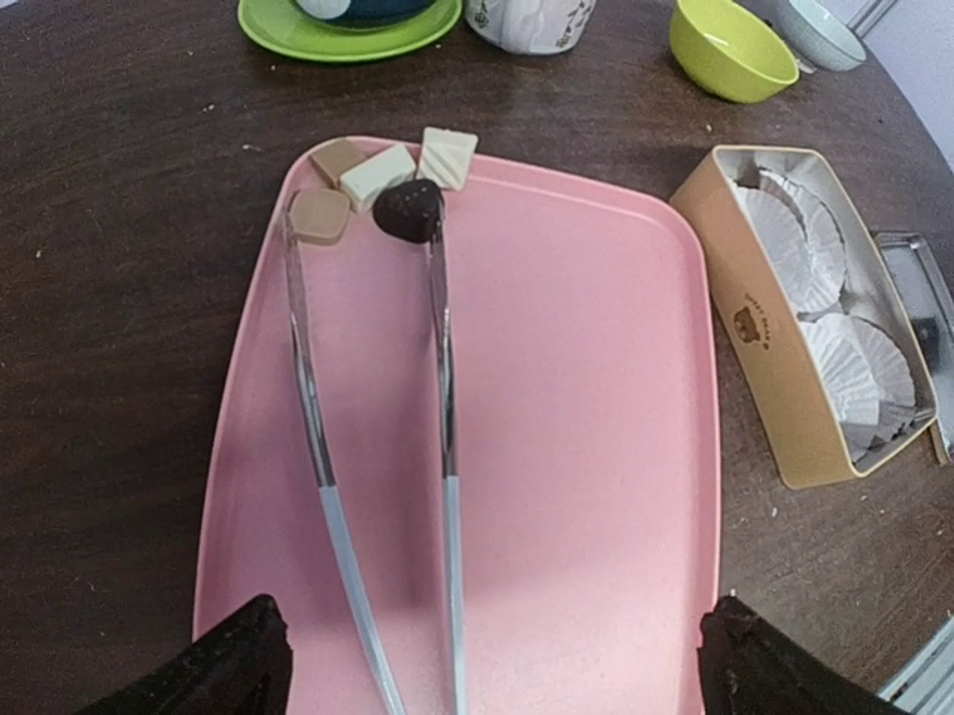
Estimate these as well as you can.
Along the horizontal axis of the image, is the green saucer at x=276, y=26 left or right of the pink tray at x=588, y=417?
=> left
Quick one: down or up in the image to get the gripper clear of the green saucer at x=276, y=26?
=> down
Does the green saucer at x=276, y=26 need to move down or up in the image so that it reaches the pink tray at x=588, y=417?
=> down
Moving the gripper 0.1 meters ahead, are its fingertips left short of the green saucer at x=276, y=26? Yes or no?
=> Yes
